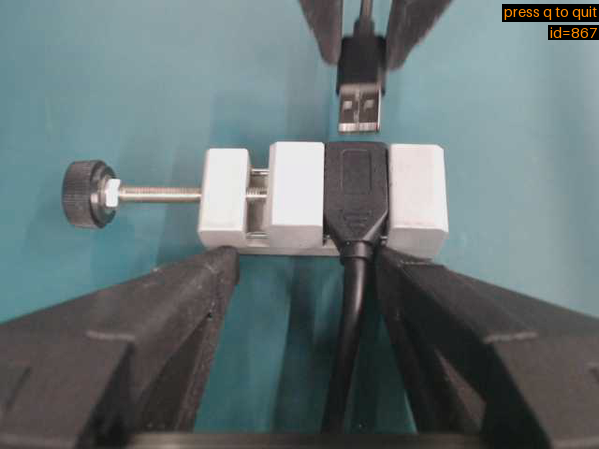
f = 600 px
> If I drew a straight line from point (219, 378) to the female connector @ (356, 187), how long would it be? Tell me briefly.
The direct distance between point (219, 378) and the female connector @ (356, 187) works out to 2.3 inches.
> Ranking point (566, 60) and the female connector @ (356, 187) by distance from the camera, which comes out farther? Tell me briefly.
Of point (566, 60) and the female connector @ (356, 187), the one with the larger depth is point (566, 60).
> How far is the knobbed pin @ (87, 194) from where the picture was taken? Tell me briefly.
The knobbed pin @ (87, 194) is at a depth of 5.9 inches.
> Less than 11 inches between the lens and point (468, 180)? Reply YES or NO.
YES
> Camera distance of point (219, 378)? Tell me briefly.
Seen from the camera, point (219, 378) lies at a depth of 5.9 inches.
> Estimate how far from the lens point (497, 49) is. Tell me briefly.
Point (497, 49) sits 7.5 inches from the camera.
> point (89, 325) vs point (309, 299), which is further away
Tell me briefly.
In this photo, of point (89, 325) and point (309, 299), the more distant one is point (309, 299).
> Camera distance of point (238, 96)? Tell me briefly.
The estimated depth of point (238, 96) from the camera is 7.4 inches.
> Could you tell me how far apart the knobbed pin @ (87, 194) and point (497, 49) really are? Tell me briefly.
Measured point to point, the knobbed pin @ (87, 194) and point (497, 49) are 5.2 inches apart.
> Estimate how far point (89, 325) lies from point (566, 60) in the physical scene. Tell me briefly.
From point (566, 60) to point (89, 325) it is 6.6 inches.
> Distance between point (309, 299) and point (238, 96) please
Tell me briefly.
A string stretched from point (309, 299) to point (238, 96) would measure 2.8 inches.
